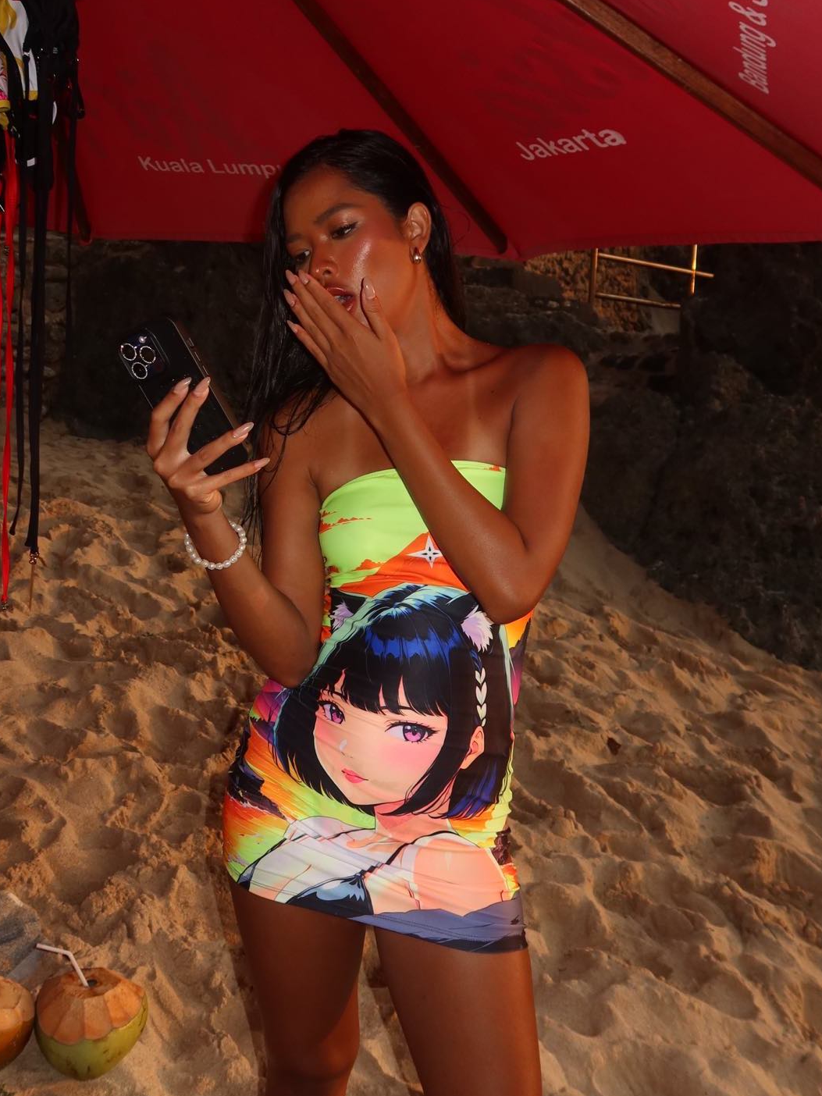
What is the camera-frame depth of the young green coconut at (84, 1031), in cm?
236.5
